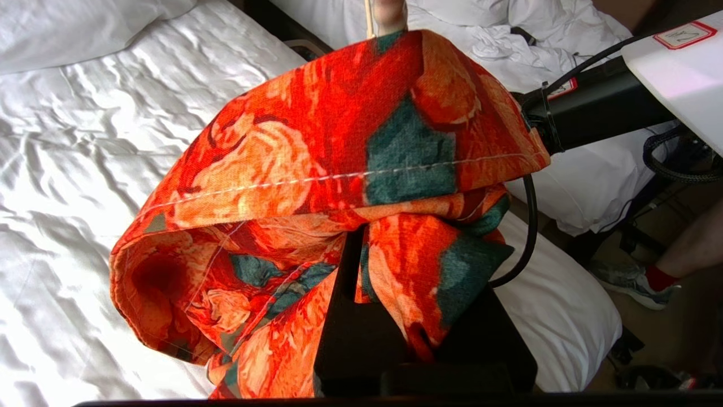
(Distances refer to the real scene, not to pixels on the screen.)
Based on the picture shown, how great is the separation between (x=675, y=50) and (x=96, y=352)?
57.6cm

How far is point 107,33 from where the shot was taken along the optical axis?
720 mm

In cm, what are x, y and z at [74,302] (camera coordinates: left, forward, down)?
(33.6, 42.5, 11.0)

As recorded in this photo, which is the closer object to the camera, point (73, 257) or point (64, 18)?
point (73, 257)

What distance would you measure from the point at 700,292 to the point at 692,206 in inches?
21.85

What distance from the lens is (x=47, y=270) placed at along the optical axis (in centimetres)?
44.2

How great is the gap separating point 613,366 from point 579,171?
0.673 metres

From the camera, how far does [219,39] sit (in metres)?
0.828

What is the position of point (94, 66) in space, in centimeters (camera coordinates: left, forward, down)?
(52.1, 70.8, -27.9)

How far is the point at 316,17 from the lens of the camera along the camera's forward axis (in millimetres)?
1364

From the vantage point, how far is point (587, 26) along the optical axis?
118.5 cm

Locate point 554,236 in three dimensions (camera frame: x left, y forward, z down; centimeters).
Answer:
(-67.5, 126.0, 9.6)

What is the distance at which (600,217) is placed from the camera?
1.073 meters

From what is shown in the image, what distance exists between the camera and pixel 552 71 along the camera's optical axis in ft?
3.661

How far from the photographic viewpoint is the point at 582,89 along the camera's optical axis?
0.257 metres

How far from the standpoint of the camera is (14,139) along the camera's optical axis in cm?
54.0

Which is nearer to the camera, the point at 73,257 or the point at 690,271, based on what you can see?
the point at 73,257

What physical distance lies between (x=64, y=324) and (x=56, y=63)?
0.544 metres

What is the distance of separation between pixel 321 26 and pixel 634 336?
1.563 meters

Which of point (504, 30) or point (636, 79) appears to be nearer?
point (636, 79)

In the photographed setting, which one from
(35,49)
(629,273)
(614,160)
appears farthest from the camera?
(629,273)

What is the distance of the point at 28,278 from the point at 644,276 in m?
1.713

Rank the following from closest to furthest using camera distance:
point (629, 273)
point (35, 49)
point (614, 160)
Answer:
point (35, 49) → point (614, 160) → point (629, 273)
